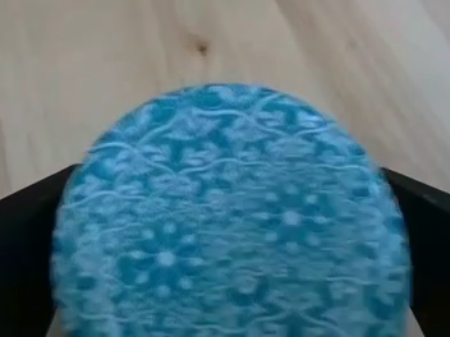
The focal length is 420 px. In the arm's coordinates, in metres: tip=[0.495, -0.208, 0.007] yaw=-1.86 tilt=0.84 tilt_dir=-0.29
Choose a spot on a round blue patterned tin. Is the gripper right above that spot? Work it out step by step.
Round blue patterned tin: pixel (230, 212)
Going straight down, the gripper lands at: (226, 183)
Offset right in the picture: about -0.001 m
Offset up in the picture: about -0.016 m
Picture right, in the arm's axes = (cos(yaw), sin(yaw)) = (cos(-1.86), sin(-1.86)) = (-0.285, -0.958)
Picture up, in the arm's axes = (-sin(yaw), cos(yaw)) = (0.958, -0.285)
Move = offset right * picture right + offset up * picture up = -0.001 * (-0.285, -0.958) + (-0.016) * (0.958, -0.285) = (-0.015, 0.006) m
Target = tip + move = (0.495, -0.208) + (-0.015, 0.006) = (0.480, -0.202) m
Distance to move = sqrt((-0.015)^2 + 0.006^2) = 0.016 m
Lined up (within 0.02 m)? 0.016 < 0.02, so yes
